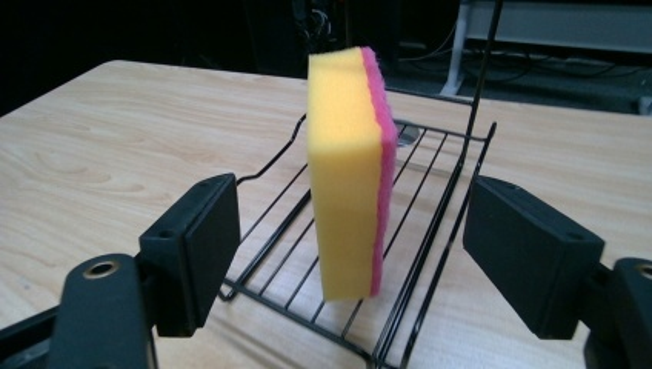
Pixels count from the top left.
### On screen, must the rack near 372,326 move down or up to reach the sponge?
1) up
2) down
1

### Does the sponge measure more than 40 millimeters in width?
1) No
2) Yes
1

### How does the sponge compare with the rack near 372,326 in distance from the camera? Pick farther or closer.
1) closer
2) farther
1

